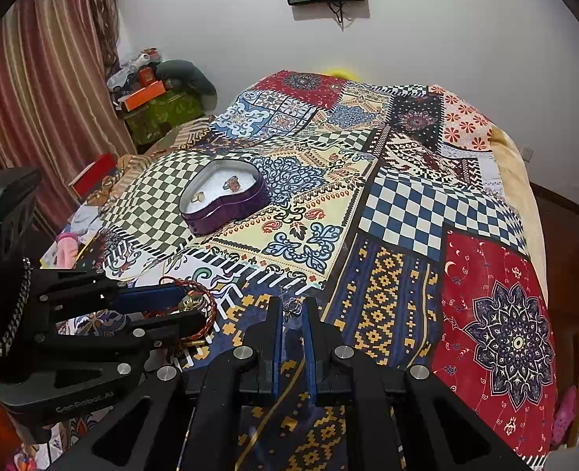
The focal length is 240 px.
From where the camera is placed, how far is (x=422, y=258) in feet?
0.627

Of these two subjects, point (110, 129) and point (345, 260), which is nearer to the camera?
point (345, 260)

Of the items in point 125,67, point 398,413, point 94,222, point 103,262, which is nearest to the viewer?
point 398,413

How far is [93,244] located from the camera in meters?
0.267

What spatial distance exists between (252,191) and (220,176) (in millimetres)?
70

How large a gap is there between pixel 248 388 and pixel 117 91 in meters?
2.020

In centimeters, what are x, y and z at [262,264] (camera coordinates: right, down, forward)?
(-2.1, 2.2, 18.4)

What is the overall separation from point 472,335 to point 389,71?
4.473 ft

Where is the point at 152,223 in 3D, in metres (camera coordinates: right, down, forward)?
(-0.186, -0.018, 0.294)

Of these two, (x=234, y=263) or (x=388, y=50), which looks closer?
(x=234, y=263)

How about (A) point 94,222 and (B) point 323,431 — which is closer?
(B) point 323,431

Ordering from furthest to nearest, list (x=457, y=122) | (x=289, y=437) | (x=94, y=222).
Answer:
(x=94, y=222)
(x=457, y=122)
(x=289, y=437)

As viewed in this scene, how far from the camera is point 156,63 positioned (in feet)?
3.743

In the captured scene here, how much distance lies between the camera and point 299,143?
35.0cm

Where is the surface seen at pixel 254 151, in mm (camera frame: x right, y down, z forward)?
(-54, -132, 365)

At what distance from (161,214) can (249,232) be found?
17.3 cm

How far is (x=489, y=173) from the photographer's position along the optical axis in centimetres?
33.8

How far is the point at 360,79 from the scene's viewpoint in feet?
3.682

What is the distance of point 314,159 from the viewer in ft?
1.065

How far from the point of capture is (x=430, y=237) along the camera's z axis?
20.5 centimetres

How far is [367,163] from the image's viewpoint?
267 mm

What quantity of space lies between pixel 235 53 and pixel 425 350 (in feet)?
5.640

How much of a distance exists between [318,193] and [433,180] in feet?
0.591
